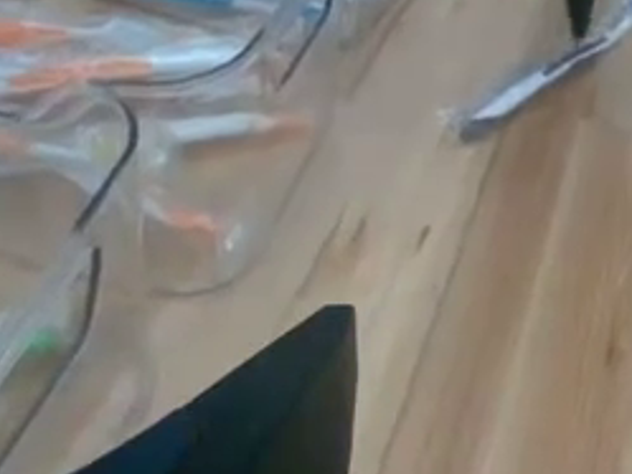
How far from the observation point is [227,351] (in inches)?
12.25

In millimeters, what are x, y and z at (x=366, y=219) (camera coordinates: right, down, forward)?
(23, -8, 355)

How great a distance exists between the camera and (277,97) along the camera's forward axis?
15.98 inches

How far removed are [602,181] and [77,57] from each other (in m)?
0.246

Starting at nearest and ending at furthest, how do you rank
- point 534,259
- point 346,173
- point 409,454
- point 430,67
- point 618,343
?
1. point 409,454
2. point 618,343
3. point 534,259
4. point 346,173
5. point 430,67

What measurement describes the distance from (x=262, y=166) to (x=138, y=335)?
0.100 m

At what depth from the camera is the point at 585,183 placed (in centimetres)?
36.4

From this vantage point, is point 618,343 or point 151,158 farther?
point 151,158

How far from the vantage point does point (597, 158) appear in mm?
376

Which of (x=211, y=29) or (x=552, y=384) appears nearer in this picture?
(x=552, y=384)

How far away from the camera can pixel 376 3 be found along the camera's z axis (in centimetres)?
47.4

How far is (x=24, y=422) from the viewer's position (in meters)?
0.295

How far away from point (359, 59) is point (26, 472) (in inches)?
10.12

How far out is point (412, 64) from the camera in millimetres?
432

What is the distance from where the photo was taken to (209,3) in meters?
0.473

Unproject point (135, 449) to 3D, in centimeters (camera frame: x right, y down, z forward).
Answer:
(-1.4, 1.7, 6.9)

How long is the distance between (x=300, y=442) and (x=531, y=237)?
283 mm

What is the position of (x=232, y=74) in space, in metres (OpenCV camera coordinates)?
(-0.038, -0.078, 0.402)

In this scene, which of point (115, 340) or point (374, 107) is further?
point (374, 107)

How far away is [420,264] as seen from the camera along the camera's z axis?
0.336 metres

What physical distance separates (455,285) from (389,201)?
0.054m

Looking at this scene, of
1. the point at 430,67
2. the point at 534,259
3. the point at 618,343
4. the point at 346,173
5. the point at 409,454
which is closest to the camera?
the point at 409,454

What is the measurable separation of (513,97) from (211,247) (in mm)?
169
